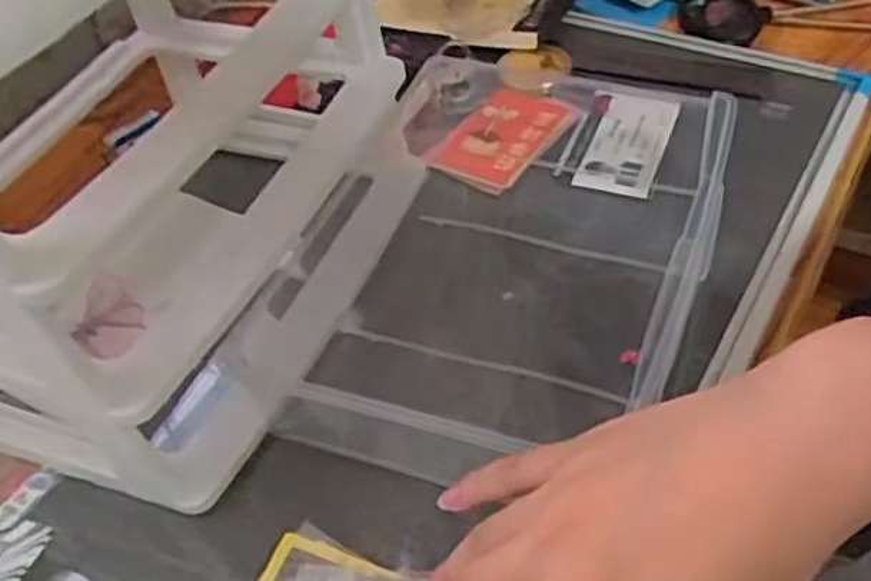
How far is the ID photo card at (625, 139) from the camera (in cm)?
49.4
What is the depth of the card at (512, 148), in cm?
50.3
